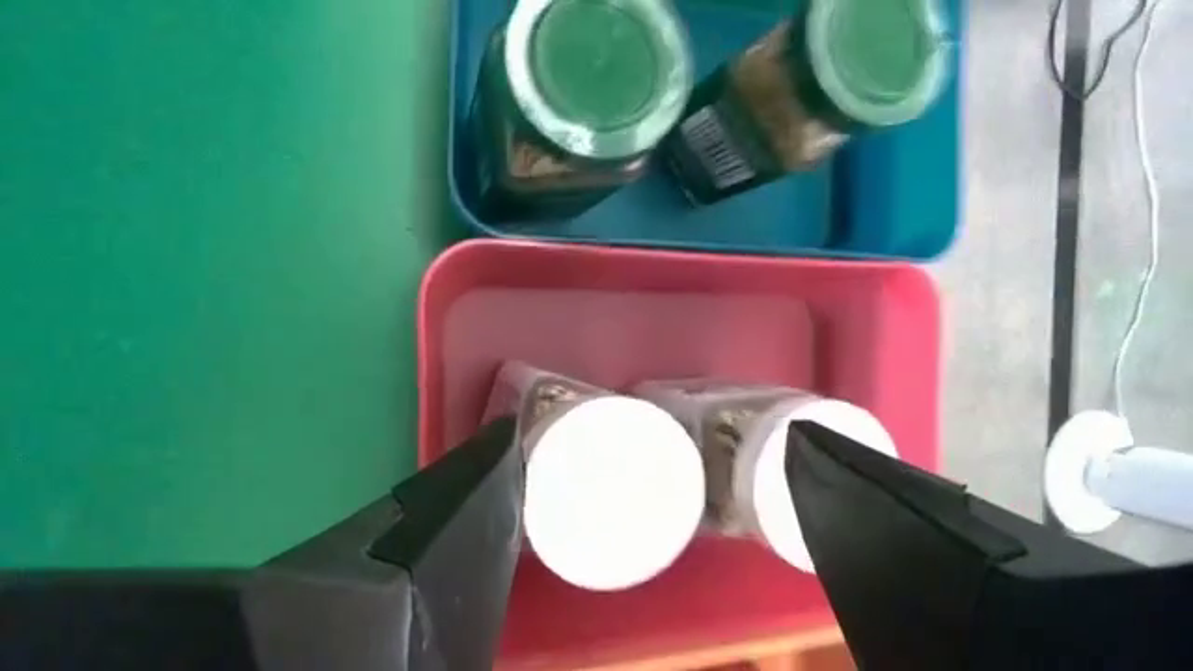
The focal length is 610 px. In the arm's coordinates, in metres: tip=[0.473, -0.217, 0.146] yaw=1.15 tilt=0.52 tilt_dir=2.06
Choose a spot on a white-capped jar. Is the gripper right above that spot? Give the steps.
White-capped jar: pixel (616, 468)
Where the gripper would land: (604, 424)
Gap right in the image ≈ 0.003 m
Gap up in the image ≈ -0.011 m
Image right, in the arm's axes = (cos(yaw), sin(yaw)) = (cos(1.15), sin(1.15)) = (0.408, 0.913)
Image up, in the arm's axes = (-sin(yaw), cos(yaw)) = (-0.913, 0.408)
Move = gap right × image right + gap up × image up = 0.003 × (0.408, 0.913) + (-0.011) × (-0.913, 0.408) = (0.011, -0.002) m
Target = tip + move = (0.473, -0.217) + (0.011, -0.002) = (0.484, -0.219) m
Length of the move = √(0.011² + (-0.002)²) = 0.011 m
Lined up (within 0.02 m)? 0.011 < 0.02, so yes
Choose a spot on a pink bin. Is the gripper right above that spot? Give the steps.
Pink bin: pixel (619, 317)
Where the gripper would land: (604, 424)
Gap right in the image ≈ 0.041 m
Gap up in the image ≈ 0.034 m
Image right, in the arm's axes = (cos(yaw), sin(yaw)) = (cos(1.15), sin(1.15)) = (0.408, 0.913)
Image up, in the arm's axes = (-sin(yaw), cos(yaw)) = (-0.913, 0.408)
Move = gap right × image right + gap up × image up = 0.041 × (0.408, 0.913) + 0.034 × (-0.913, 0.408) = (-0.014, 0.051) m
Target = tip + move = (0.473, -0.217) + (-0.014, 0.051) = (0.459, -0.166) m
Length of the move = √((-0.014)² + 0.051²) = 0.053 m
Lined up (within 0.02 m)? 0.053 ≥ 0.02, so no
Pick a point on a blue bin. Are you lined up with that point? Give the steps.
Blue bin: pixel (867, 207)
Where the gripper would land: (604, 424)
Gap right in the image ≈ 0.144 m
Gap up in the image ≈ 0.082 m
Image right, in the arm's axes = (cos(yaw), sin(yaw)) = (cos(1.15), sin(1.15)) = (0.408, 0.913)
Image up, in the arm's axes = (-sin(yaw), cos(yaw)) = (-0.913, 0.408)
Move = gap right × image right + gap up × image up = 0.144 × (0.408, 0.913) + 0.082 × (-0.913, 0.408) = (-0.016, 0.165) m
Target = tip + move = (0.473, -0.217) + (-0.016, 0.165) = (0.457, -0.052) m
Length of the move = √((-0.016)² + 0.165²) = 0.166 m
Lined up (within 0.02 m)? 0.166 ≥ 0.02, so no
